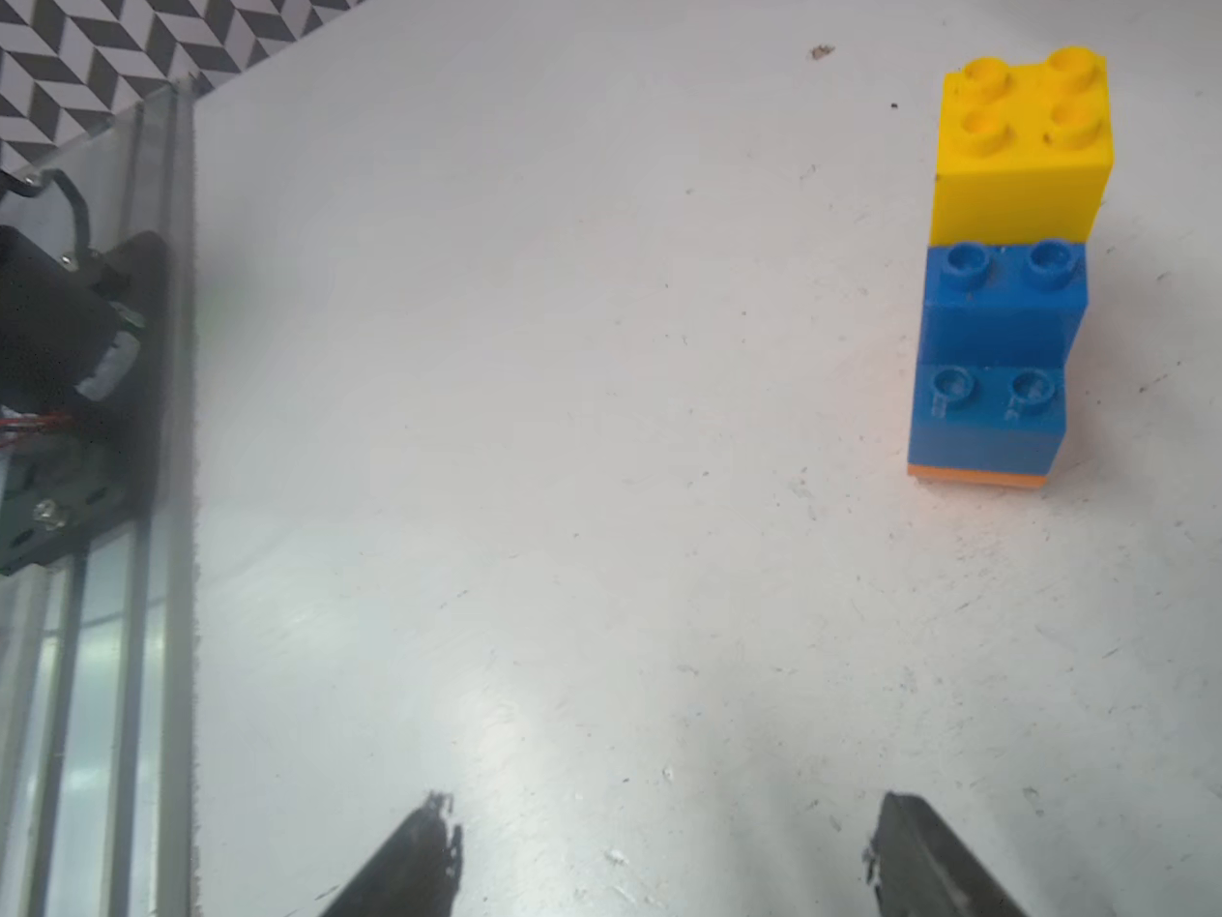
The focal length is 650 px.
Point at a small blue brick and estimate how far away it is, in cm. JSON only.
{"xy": [984, 413], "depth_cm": 14.6}
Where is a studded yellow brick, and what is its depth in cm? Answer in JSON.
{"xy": [1023, 138], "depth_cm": 13.1}
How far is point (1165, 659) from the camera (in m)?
0.141
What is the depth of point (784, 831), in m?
0.145
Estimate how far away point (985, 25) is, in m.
0.262
